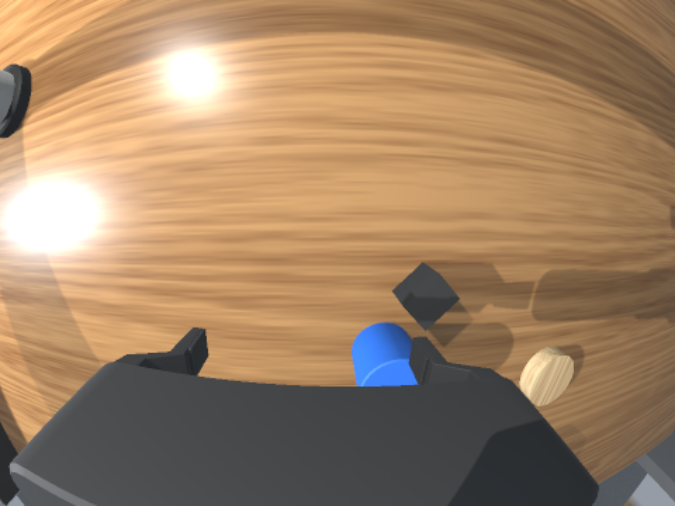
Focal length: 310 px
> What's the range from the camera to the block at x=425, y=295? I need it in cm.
about 20.2cm
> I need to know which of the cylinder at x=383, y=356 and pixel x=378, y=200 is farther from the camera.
pixel x=378, y=200
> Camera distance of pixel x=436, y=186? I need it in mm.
about 227mm
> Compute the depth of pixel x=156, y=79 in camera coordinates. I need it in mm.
about 199mm
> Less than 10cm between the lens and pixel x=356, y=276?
no
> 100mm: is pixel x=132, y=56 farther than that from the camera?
yes
